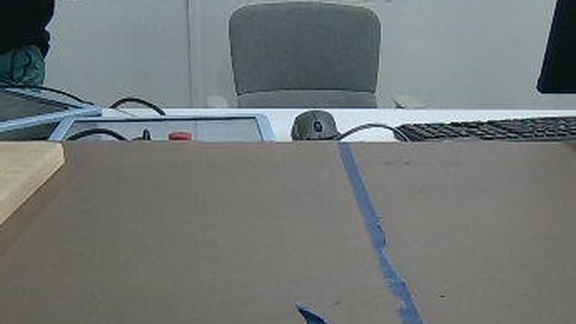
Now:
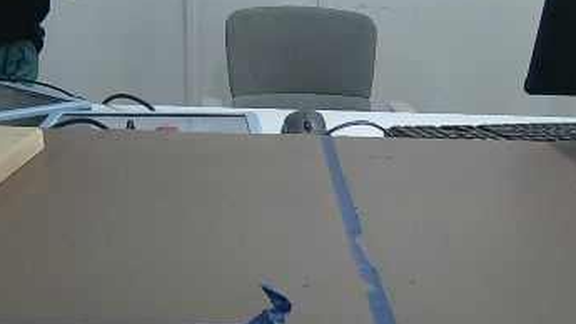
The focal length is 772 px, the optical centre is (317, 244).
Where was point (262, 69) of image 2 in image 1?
[267, 66]
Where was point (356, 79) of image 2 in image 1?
[360, 73]
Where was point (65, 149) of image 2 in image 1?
[85, 163]
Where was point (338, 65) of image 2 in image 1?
[342, 61]
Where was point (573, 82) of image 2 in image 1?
out of view
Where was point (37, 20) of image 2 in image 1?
[42, 24]
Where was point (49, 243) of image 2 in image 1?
[80, 263]
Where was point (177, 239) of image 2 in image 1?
[206, 256]
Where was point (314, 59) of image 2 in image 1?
[319, 54]
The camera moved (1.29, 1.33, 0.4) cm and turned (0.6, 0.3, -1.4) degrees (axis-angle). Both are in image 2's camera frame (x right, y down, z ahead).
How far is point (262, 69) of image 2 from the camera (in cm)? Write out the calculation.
Same point in image 1: (267, 66)
Lens distortion: small
With the camera's turn undone = (267, 66) rotated by (-0.6, -0.3, 1.4) degrees = (267, 73)
Disparity in x = 267 - 262 = 5 px, too small to triangulate
Depth ≈ 221.7 cm
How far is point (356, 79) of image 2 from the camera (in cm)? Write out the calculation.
Same point in image 1: (360, 73)
Lens distortion: small
With the camera's turn undone = (360, 73) rotated by (-0.6, -0.3, 1.4) degrees = (360, 83)
Disparity in x = 360 - 356 = 4 px, too small to triangulate
Depth ≈ 226.1 cm
